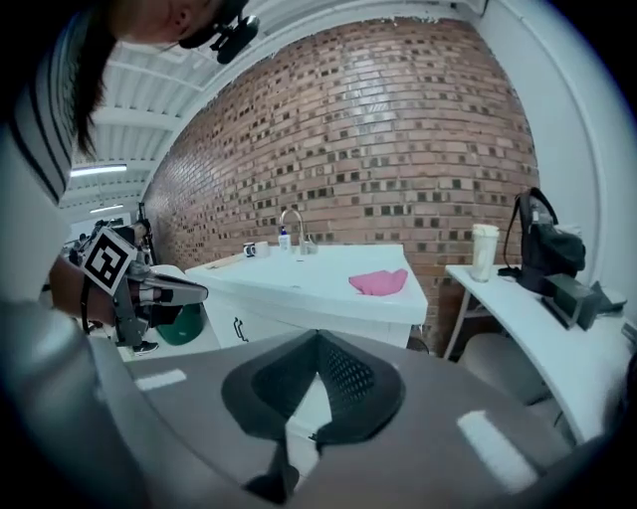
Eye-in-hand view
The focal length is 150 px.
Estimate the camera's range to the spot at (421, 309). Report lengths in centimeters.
25.2
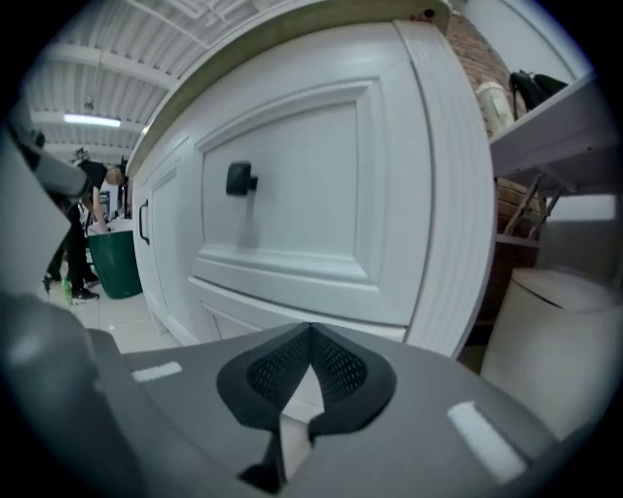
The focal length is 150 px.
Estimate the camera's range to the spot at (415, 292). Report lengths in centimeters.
9.0
